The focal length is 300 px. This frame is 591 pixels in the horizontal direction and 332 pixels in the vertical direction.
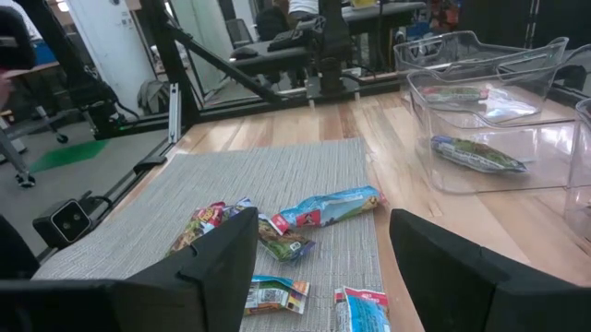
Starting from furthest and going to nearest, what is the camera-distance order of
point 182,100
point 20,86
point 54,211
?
1. point 20,86
2. point 182,100
3. point 54,211

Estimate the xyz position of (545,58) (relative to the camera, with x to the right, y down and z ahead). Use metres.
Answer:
(0.352, -0.154, 0.419)

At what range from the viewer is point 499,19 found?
144.47 inches

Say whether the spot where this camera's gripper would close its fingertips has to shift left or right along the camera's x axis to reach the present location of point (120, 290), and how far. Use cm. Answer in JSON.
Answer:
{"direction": "left", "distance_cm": 3.1}

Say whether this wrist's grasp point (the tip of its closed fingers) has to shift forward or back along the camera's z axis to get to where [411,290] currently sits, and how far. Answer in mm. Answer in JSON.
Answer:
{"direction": "back", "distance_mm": 18}

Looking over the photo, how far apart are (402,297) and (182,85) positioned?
0.663 metres

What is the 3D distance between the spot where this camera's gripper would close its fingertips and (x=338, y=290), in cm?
16.4

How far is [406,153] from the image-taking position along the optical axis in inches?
17.48

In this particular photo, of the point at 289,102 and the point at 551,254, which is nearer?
the point at 551,254

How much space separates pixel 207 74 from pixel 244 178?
4.115 m

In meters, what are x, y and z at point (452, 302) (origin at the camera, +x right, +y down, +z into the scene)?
(0.038, 0.033, 0.071)

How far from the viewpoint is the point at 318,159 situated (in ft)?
1.571

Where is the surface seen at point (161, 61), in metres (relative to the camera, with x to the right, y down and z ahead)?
(-0.317, -0.249, 0.698)

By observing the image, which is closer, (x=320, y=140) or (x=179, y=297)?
(x=179, y=297)

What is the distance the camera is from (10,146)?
277.6 centimetres

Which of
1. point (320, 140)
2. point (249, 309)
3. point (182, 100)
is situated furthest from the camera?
point (182, 100)

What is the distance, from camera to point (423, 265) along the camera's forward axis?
3.31 inches

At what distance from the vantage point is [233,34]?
4.746 metres

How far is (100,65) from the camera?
3.497 meters

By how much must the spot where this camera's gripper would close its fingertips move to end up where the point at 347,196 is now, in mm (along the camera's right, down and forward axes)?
(47, 15, 227)

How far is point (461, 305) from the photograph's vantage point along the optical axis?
68 mm

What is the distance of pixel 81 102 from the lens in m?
0.738

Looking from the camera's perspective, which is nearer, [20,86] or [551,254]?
[551,254]

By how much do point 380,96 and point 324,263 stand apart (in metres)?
0.504

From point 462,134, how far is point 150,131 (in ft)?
2.372

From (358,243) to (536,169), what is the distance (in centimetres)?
24.4

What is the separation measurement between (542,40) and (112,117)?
15.223 feet
